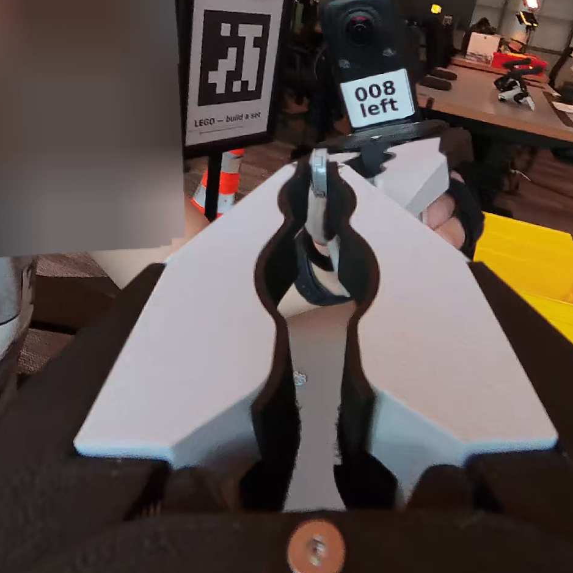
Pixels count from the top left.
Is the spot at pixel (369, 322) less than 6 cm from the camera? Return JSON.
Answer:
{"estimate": false}
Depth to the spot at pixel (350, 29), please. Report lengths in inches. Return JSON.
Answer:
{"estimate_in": 9.7}
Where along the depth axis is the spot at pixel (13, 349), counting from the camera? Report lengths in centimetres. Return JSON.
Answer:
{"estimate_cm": 46.7}
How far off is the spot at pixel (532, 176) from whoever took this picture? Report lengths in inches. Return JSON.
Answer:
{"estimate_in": 149.2}
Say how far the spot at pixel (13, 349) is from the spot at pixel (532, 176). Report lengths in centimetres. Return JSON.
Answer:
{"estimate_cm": 414.9}
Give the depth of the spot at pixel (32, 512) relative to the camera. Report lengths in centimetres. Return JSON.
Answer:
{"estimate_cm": 6.5}
